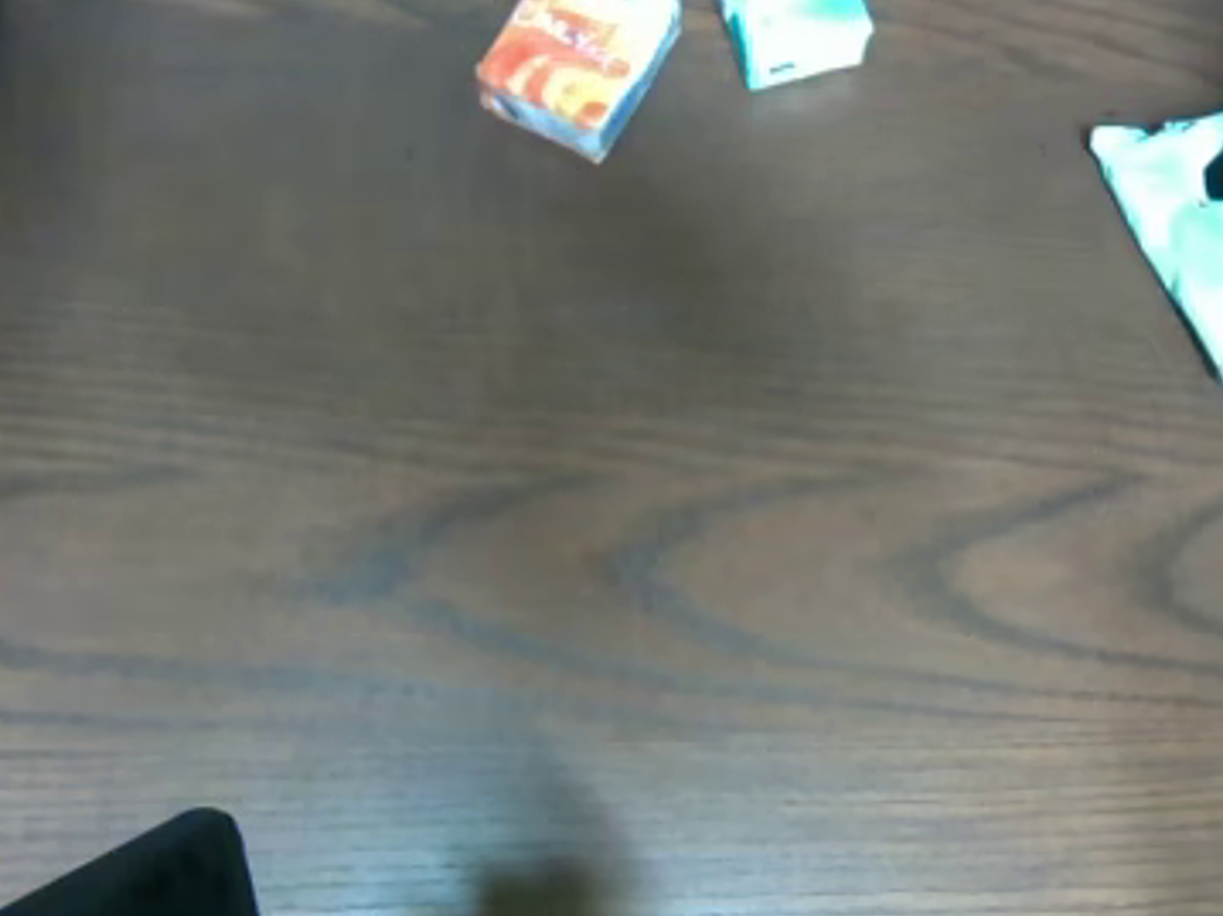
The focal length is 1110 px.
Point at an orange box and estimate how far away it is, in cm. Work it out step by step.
Location: (587, 35)
Edge pixels: (515, 10), (646, 89)
Span in pixels = √((646 − 515)² + (89 − 10)²) = 153 px
Physical span ≈ 5.6 cm
Depth = focal length × physical span / span in pixels = 1110 × 5.6 / 153 = 40.6 cm
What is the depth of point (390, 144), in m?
0.42
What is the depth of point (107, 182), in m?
0.40
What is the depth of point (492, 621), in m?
0.40
